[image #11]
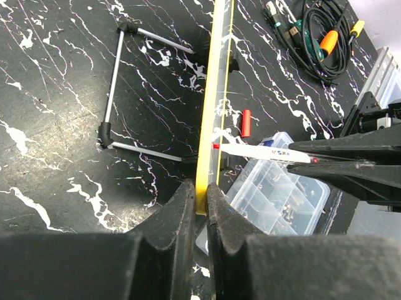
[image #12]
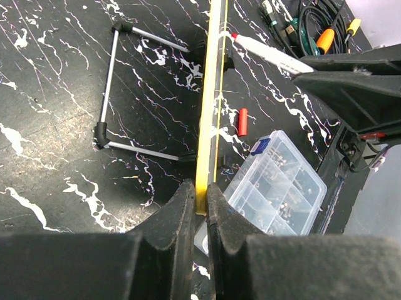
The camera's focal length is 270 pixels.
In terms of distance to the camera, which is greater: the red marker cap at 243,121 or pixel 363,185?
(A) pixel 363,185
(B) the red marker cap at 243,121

(A) pixel 363,185

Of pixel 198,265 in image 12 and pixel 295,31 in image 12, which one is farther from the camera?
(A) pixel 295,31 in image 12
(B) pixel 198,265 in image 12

(A) pixel 295,31 in image 12

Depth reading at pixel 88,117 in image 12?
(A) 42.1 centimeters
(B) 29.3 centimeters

(B) 29.3 centimeters

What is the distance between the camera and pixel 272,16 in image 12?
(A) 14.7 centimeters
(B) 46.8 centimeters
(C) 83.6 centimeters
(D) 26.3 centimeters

(B) 46.8 centimeters

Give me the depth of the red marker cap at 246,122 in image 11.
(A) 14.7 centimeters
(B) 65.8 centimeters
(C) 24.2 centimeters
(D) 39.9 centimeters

(D) 39.9 centimeters

